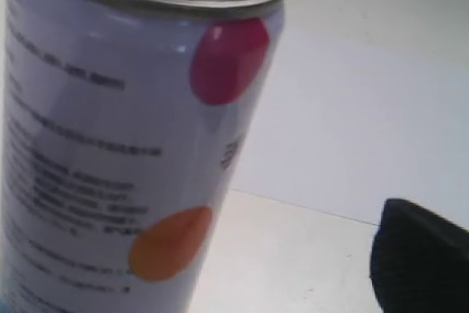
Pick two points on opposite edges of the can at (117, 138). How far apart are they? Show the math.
Actual size ≈ 5.4 cm
Edge pixels: (4, 135), (243, 142)
Apparent size = √((243 - 4)² + (142 - 135)²) = 239 px
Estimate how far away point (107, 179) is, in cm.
11.1
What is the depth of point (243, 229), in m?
0.24
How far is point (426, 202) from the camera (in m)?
0.28
